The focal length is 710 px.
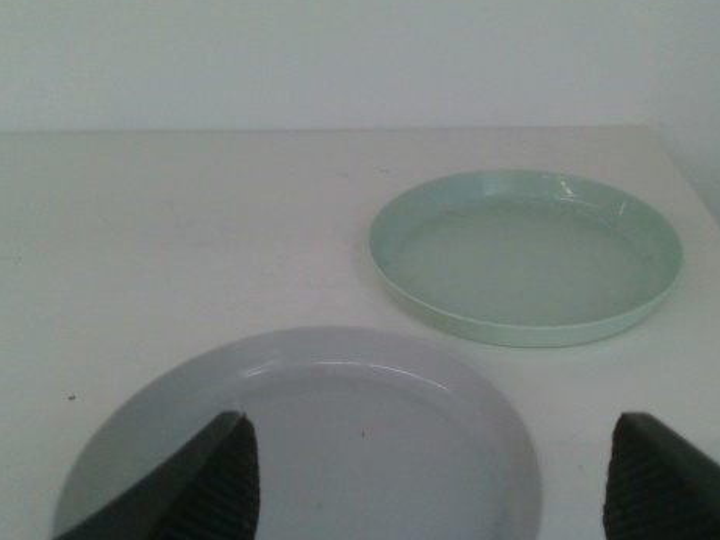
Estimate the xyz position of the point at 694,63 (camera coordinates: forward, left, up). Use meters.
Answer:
(0.581, -0.280, 0.174)

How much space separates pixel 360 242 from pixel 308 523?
0.224m

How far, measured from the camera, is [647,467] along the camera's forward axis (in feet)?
0.325

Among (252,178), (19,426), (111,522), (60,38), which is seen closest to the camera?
(111,522)

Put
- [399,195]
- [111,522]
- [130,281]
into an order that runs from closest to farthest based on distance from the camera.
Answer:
[111,522], [130,281], [399,195]

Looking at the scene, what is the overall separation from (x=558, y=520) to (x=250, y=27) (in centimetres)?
46.0

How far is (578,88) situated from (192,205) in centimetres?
33.6

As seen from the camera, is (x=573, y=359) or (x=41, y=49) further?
(x=41, y=49)

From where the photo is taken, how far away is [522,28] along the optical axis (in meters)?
0.574

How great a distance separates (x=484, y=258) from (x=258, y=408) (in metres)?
0.185

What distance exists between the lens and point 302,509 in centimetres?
28.7

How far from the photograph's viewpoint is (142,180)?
1.814 feet

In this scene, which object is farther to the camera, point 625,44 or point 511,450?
point 625,44

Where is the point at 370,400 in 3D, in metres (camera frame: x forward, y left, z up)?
(0.338, -0.005, -0.062)

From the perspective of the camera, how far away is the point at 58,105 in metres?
0.629

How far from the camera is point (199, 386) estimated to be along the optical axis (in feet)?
1.163

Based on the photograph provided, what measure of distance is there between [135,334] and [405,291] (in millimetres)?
153

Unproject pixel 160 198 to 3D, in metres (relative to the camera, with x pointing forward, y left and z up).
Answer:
(0.526, 0.145, 0.052)

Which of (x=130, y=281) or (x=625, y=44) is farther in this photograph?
(x=625, y=44)

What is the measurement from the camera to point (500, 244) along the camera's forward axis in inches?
18.17

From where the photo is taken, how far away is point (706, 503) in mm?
83

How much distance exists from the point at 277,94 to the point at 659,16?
1.061 ft

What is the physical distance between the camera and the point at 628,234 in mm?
463
